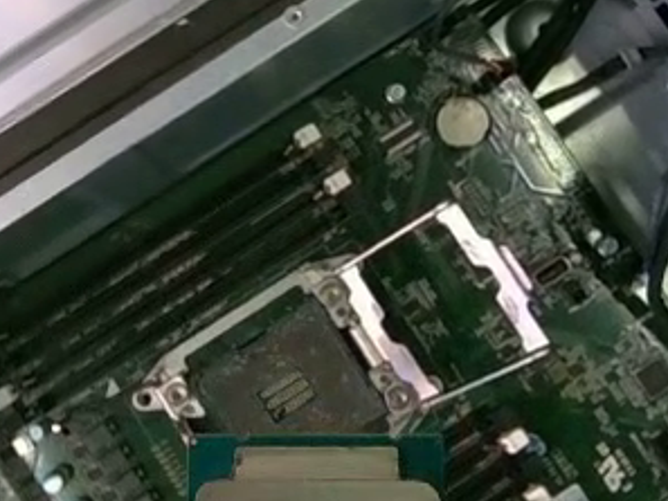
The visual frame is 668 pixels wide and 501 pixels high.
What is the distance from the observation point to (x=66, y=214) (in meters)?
0.290

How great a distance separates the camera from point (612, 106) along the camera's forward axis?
0.370m

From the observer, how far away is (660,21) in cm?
36.4

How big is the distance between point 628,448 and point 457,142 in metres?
0.133

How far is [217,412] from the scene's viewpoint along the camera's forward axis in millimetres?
340

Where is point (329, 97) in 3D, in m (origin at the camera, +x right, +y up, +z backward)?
(-0.002, 0.060, -0.348)

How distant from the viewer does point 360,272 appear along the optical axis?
1.136ft

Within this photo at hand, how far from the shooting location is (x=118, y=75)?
194mm

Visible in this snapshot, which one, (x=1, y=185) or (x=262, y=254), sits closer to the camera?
(x=1, y=185)

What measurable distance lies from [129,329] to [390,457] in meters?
0.193

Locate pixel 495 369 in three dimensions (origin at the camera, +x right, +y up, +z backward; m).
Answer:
(0.061, -0.045, -0.349)

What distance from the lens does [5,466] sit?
13.23 inches

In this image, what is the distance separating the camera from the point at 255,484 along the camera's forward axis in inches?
6.07

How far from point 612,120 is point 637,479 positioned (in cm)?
14.1

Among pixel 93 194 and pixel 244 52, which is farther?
pixel 93 194

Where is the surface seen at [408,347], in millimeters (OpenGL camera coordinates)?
(27, -36, -341)

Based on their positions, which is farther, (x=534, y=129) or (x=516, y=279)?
(x=534, y=129)

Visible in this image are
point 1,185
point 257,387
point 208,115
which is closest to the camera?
point 1,185

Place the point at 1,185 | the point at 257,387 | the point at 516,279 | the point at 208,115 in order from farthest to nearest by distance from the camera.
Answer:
the point at 257,387, the point at 516,279, the point at 208,115, the point at 1,185

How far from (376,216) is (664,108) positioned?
128 millimetres

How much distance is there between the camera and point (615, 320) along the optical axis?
353 millimetres

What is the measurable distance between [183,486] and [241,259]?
0.089 metres

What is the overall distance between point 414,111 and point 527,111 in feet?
0.144
